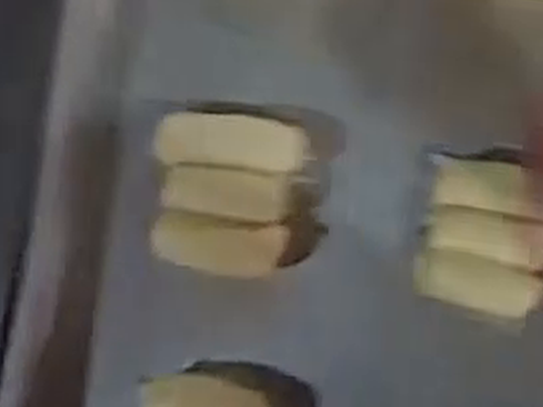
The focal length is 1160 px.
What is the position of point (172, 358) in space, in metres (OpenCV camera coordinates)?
(-0.052, 0.081, 0.614)

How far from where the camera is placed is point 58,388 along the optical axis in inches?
24.57

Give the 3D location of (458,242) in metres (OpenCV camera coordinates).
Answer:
(0.095, 0.020, 0.584)

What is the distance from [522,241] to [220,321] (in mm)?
164

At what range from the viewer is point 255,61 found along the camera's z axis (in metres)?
0.62

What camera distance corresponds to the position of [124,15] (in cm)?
62.4

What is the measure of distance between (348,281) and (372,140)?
7.5 cm

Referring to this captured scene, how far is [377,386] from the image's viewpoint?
61.3 cm

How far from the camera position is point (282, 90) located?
61.6 centimetres

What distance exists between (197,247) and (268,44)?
0.11 metres

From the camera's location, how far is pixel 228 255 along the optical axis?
61.4 cm

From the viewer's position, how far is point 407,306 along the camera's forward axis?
60.7 centimetres

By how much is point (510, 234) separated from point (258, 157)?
0.14m

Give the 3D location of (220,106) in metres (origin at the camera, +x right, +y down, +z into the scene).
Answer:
(-0.026, -0.051, 0.614)

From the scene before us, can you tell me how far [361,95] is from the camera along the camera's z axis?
609 millimetres

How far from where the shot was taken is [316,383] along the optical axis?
61.6 cm

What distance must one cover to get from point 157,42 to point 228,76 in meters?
0.04
